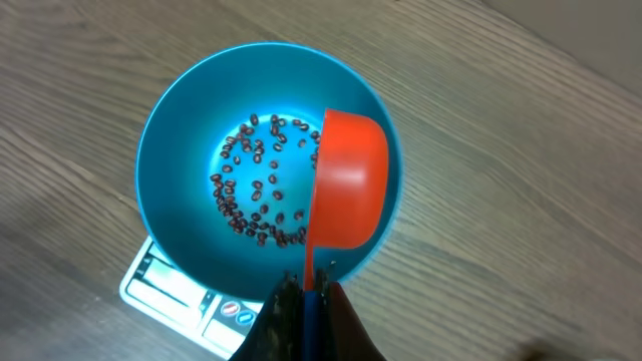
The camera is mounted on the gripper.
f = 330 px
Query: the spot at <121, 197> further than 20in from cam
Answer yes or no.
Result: no
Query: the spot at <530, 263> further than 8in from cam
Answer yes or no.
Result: yes
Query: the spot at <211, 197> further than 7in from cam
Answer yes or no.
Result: yes
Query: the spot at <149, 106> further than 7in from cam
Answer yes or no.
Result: yes
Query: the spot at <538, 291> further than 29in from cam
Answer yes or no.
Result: no
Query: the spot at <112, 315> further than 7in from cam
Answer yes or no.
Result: yes
